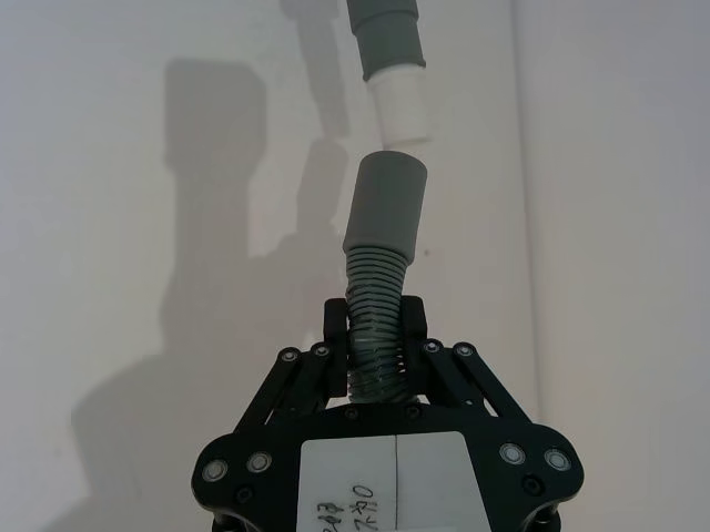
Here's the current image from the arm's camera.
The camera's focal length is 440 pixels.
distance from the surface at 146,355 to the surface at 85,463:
5 centimetres
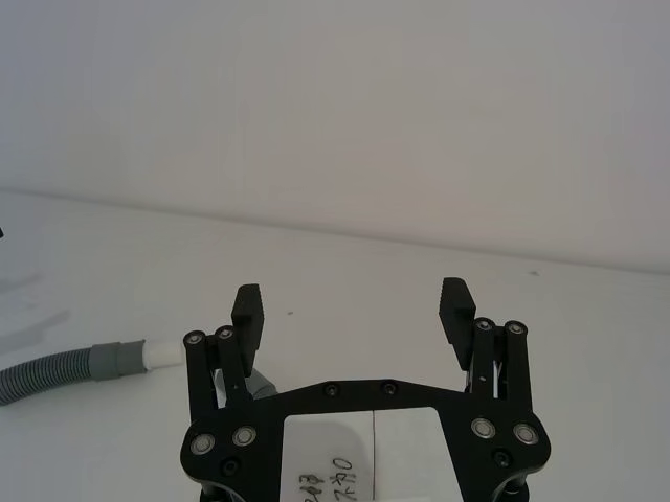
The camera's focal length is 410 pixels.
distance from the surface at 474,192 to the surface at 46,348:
45 centimetres
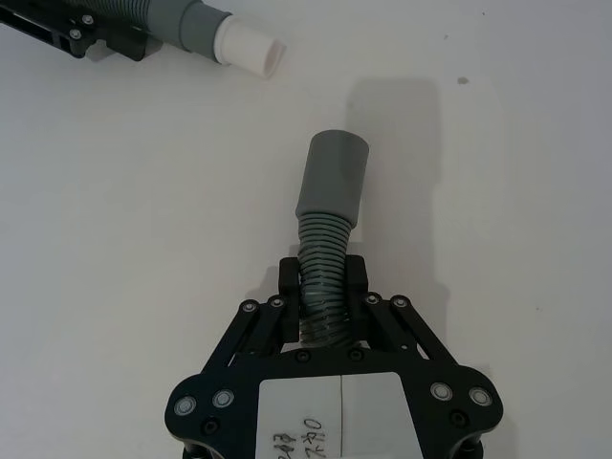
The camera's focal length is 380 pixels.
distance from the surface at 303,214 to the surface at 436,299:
8 centimetres
